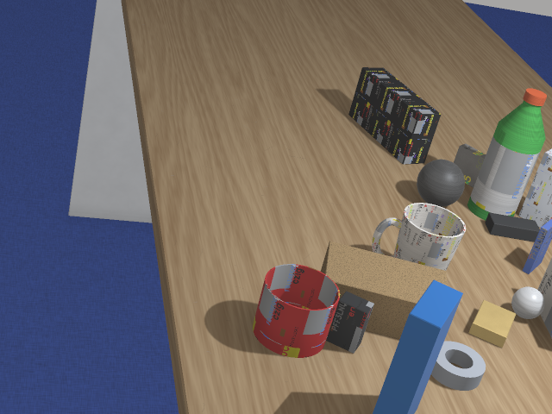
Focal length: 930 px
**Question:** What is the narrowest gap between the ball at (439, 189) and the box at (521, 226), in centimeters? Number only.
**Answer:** 4.7

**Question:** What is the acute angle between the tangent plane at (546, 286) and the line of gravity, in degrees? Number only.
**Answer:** 0

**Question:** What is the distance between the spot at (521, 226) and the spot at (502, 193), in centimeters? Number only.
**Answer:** 5.4

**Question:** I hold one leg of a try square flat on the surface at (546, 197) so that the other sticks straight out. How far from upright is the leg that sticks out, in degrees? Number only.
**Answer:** 90

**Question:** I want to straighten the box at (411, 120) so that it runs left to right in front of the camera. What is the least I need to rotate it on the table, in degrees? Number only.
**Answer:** 63

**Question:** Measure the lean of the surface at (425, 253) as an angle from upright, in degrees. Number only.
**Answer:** 5

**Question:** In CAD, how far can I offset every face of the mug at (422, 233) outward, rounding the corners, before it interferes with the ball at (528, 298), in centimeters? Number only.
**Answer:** 8.9

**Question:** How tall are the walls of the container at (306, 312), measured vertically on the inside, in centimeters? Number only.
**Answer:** 5.8

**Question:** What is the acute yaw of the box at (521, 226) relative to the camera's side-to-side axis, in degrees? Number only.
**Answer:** 3

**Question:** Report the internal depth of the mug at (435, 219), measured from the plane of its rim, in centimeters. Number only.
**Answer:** 8.7

